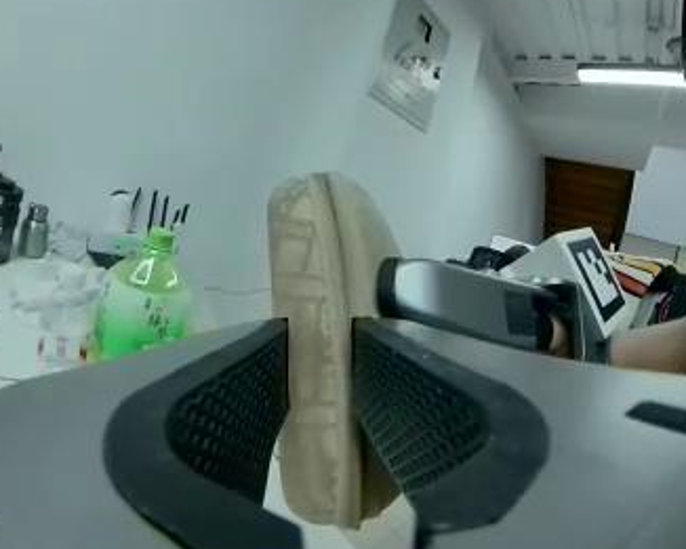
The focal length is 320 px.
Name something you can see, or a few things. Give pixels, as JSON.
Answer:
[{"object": "case", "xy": [316, 346]}]

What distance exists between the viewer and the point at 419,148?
1.47 meters

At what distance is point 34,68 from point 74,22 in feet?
0.59

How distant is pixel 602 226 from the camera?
13.548 ft

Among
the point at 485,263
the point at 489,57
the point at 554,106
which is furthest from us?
the point at 554,106

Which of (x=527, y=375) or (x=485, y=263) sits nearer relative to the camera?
(x=527, y=375)

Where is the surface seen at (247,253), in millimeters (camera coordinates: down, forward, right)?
(-73, 1246, -378)

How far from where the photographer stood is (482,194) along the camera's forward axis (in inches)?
109.79

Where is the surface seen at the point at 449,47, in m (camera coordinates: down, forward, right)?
(-1.156, 1.348, 0.598)

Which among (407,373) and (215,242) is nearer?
(407,373)

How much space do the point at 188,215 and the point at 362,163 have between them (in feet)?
2.35

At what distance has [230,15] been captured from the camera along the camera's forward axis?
79.6 centimetres

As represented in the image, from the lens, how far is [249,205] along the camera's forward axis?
117.2cm

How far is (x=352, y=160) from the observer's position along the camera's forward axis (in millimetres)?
1208

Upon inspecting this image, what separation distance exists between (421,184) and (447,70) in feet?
2.08

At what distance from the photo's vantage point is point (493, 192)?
9.765ft

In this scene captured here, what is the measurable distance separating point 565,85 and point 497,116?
3.456ft

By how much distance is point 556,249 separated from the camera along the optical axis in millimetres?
171
